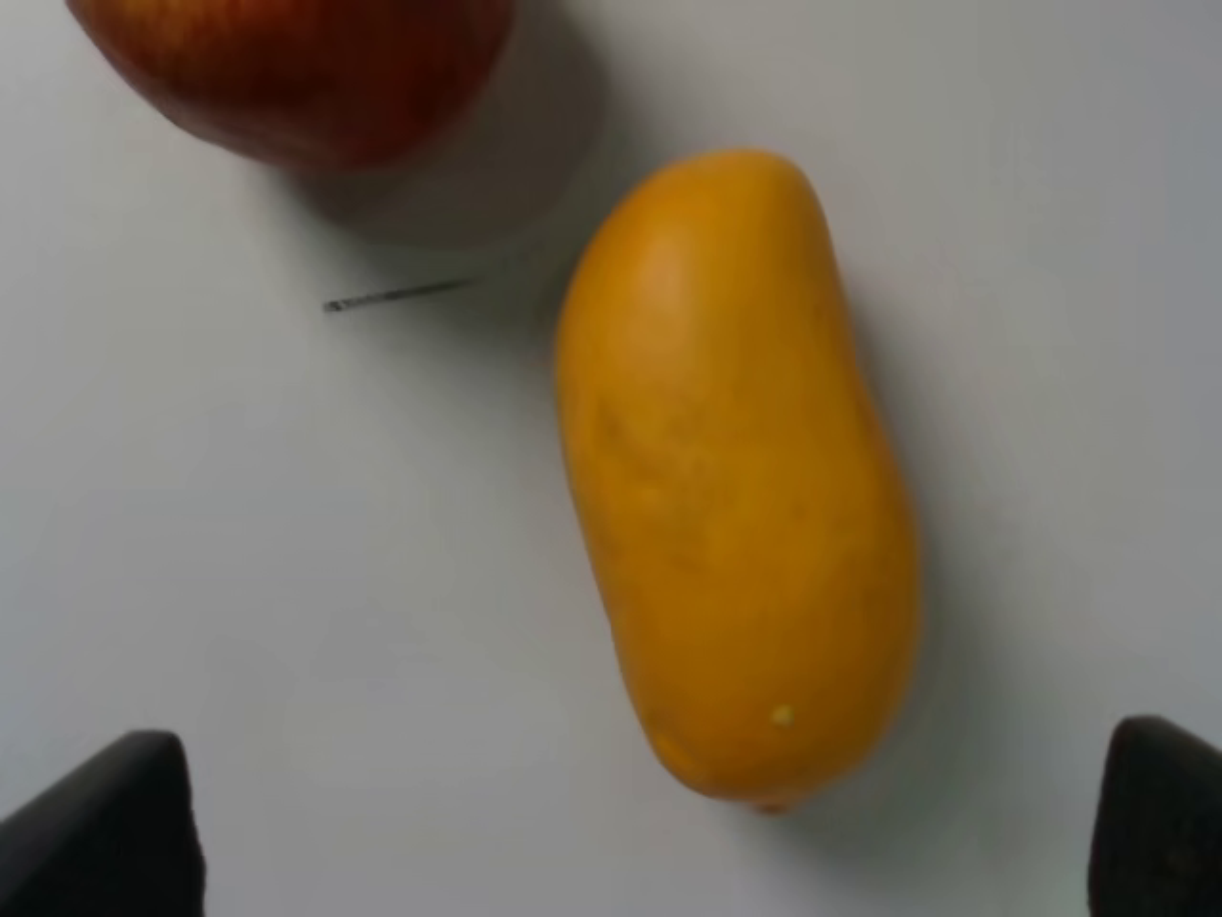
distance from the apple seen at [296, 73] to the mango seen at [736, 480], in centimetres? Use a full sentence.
The segment joining the apple seen at [296, 73] and the mango seen at [736, 480] has a length of 10.0 centimetres.
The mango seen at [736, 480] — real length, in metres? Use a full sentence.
The object referred to as the mango seen at [736, 480] is roughly 0.118 metres long.
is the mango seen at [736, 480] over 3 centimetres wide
yes
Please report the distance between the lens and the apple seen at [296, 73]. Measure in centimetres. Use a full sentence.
The camera sees the apple seen at [296, 73] at a depth of 19.3 centimetres.
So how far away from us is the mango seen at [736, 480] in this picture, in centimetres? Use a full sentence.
Measured from the camera, the mango seen at [736, 480] is 20.4 centimetres away.
